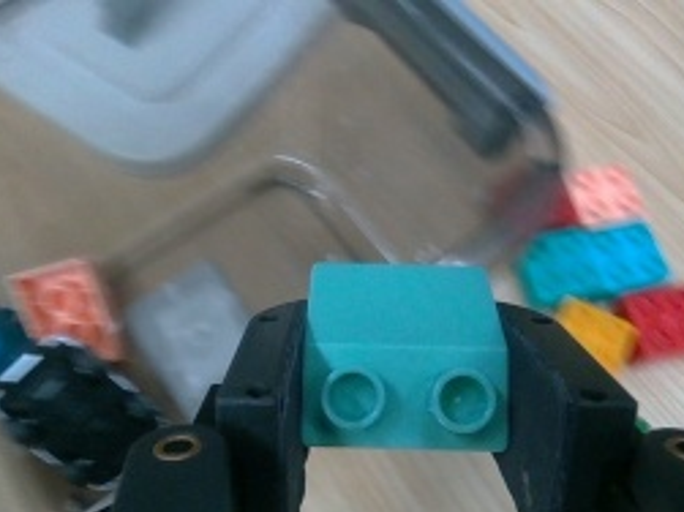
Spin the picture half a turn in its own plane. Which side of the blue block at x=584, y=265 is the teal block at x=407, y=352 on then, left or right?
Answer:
right
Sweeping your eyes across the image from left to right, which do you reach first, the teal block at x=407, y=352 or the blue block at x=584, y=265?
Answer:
the teal block
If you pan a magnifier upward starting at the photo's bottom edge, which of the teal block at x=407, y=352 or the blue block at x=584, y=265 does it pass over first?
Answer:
the teal block
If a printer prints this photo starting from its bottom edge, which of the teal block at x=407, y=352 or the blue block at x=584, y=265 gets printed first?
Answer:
the teal block
